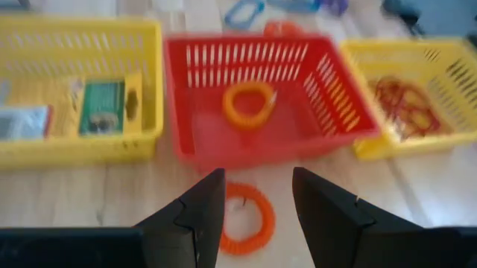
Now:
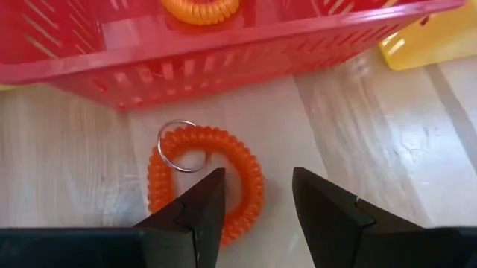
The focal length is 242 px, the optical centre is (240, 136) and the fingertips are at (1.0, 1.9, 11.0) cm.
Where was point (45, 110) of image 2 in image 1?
[161, 170]
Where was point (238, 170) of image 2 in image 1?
[261, 210]
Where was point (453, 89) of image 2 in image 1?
[403, 173]
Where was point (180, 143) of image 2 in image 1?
[231, 192]
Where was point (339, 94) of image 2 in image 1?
[326, 172]
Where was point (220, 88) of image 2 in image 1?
[255, 163]
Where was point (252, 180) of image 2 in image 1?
[269, 216]
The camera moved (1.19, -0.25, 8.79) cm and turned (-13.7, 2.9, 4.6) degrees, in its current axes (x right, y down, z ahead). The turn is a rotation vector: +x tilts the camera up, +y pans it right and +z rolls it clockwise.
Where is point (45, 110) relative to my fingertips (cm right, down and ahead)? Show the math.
Match in image 1: (161, 170)
Lens distortion: small
With the camera's turn undone = (161, 170) rotated by (13.7, -2.9, -4.6) degrees = (149, 119)
Parallax in x = 149 - 45 = 104 px
Pixels from centre = 149 - 240 = -91 px
Depth = (focal length · move right - pixels from centre · move ahead) / parallax = (242 · 1.19 - (-91) · 8.79) / 104 = (287.98 - (-799.89)) / 104 = 1087.87 / 104 = 10.5 cm
Right of the camera = (x - centre x) · depth / focal length = (45 - 240) · 10.5 / 242 = -8.5 cm
Down from the camera = (y - centre y) · depth / focal length = (110 - 136) · 10.5 / 242 = -1.1 cm
From the fingertips = (right, down, depth) - fingertips = (-8.5, -1.1, 10.5) - (1.0, 1.9, 11.0) = (-9.5, -3.0, -0.5) cm
Would closing now pinch that exact spot? no
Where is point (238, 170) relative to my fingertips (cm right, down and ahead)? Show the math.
Match in image 1: (261, 210)
Lens distortion: small, but the parallax is too slight for a reliable depth
Depth ≈ 11.1 cm
Right of the camera = (x - centre x) · depth / focal length = (238 - 240) · 11.1 / 242 = -0.1 cm
Down from the camera = (y - centre y) · depth / focal length = (170 - 136) · 11.1 / 242 = 1.6 cm
From the fingertips = (right, down, depth) - fingertips = (-0.1, 1.6, 11.1) - (1.0, 1.9, 11.0) = (-1.1, -0.3, 0.1) cm
Would closing now pinch that exact spot? yes
